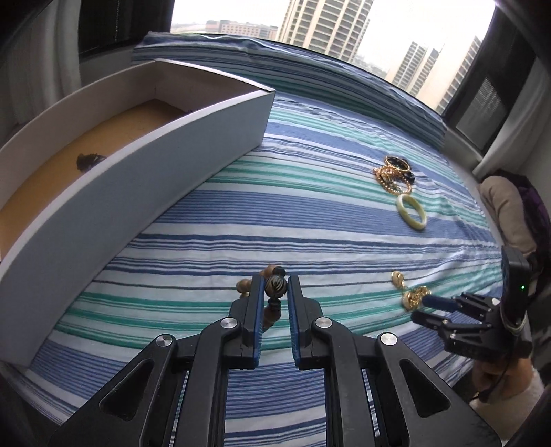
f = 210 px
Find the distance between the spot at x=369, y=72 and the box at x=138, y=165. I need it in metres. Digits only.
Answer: 0.835
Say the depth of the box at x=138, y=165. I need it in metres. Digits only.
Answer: 0.149
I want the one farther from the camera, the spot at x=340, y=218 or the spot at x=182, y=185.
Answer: spot at x=340, y=218
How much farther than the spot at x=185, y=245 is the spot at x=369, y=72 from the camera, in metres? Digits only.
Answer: 0.374
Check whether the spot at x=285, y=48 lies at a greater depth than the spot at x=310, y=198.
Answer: Yes
